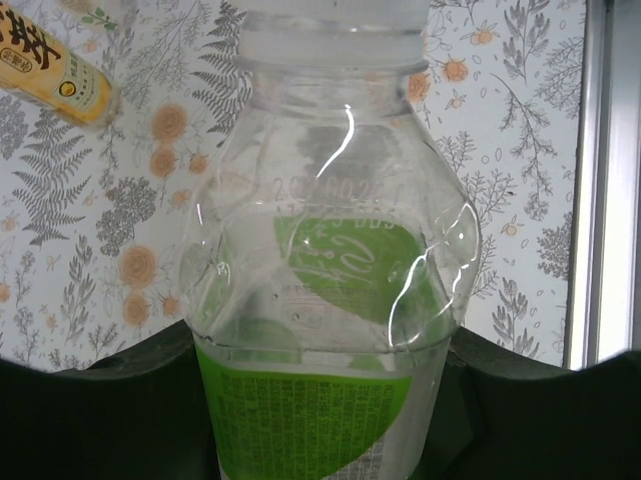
Depth estimate for the point at (51, 107), please. (Unit: cm) Just the number.

35.8

How far is the point at (380, 156) away from the point at (207, 210), in cm? Just the number.

16.7

Range to the point at (94, 261), in cm? Just the number.

39.4

The point at (207, 210) or the point at (465, 304), which one's closer?

point at (465, 304)

